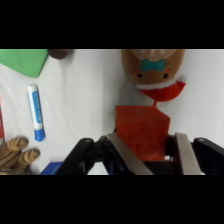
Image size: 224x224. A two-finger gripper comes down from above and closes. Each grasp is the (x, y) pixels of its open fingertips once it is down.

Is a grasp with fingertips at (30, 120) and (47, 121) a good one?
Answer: Yes

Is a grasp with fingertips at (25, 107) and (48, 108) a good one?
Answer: Yes

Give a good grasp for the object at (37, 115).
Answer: [[29, 114], [46, 114]]

